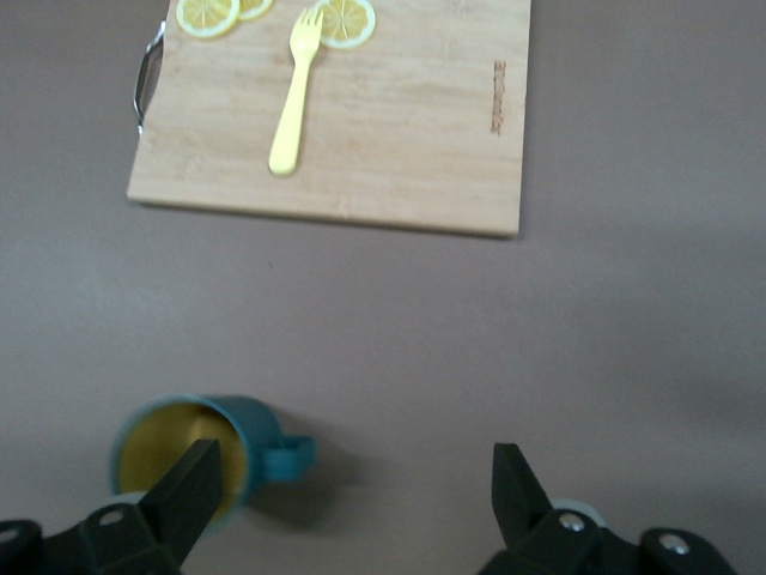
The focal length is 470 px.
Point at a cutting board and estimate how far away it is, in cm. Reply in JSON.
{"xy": [413, 140], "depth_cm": 38.9}
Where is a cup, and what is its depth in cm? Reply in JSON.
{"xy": [156, 436], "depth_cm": 29.4}
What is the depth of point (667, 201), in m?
0.39
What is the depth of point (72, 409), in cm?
37.1
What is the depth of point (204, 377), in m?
0.37
